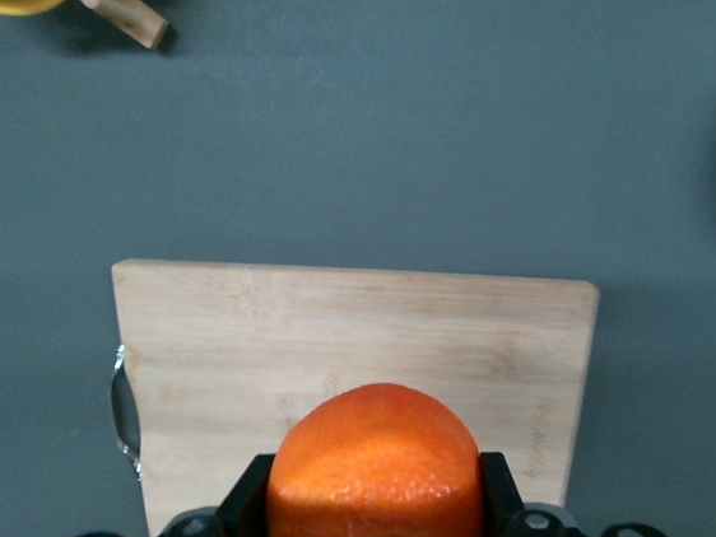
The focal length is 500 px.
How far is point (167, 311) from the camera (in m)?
0.341
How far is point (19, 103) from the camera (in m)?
0.314
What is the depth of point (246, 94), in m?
0.312
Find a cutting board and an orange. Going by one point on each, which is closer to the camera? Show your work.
Cutting board: at (236, 348), depth ≈ 34.8 cm
Orange: at (375, 504), depth ≈ 12.3 cm
Compare the depths: 12.3 < 34.8
Closer: orange
